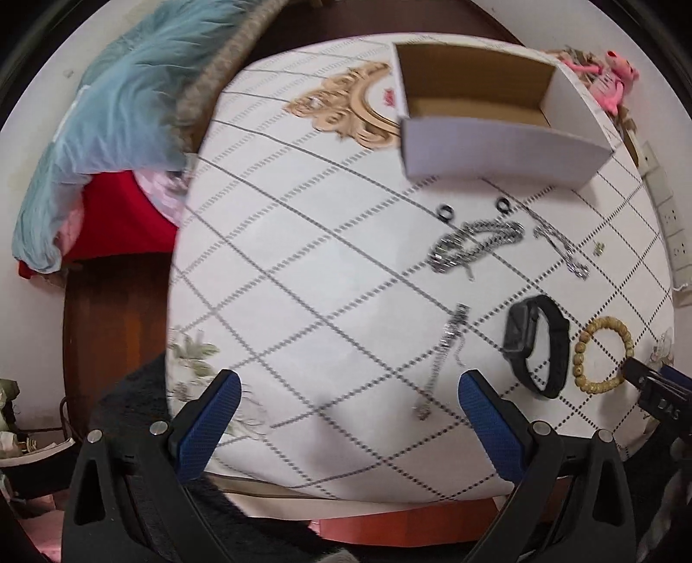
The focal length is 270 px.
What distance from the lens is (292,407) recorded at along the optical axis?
0.19 m

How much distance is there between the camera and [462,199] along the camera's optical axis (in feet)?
0.63

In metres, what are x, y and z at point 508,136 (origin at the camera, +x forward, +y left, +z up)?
(0.133, -0.110, 0.108)

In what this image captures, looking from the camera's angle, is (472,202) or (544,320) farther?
(472,202)

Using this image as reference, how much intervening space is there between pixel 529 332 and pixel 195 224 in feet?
1.03

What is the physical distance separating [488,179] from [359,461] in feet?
0.83

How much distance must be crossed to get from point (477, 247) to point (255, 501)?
29.8 cm

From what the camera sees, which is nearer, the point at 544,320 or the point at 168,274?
the point at 544,320

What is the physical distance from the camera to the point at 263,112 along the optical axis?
260mm

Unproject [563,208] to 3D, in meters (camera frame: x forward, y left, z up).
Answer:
(0.172, -0.196, 0.078)

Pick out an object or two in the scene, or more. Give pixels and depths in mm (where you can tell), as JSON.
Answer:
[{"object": "thin pendant necklace", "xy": [446, 347]}, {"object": "pink toy", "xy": [610, 82]}, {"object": "pale blue fluffy blanket", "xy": [108, 130]}, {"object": "wooden bead bracelet", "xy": [606, 323]}, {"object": "black smart band", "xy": [536, 342]}, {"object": "open white cardboard box", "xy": [498, 152], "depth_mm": 153}]

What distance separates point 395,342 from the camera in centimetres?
18.5

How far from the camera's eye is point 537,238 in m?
0.17

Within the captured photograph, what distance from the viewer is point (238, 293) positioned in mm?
217

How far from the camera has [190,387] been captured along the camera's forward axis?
0.685 feet

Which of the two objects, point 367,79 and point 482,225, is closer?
point 482,225

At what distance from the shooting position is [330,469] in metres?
0.17

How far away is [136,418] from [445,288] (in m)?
0.31
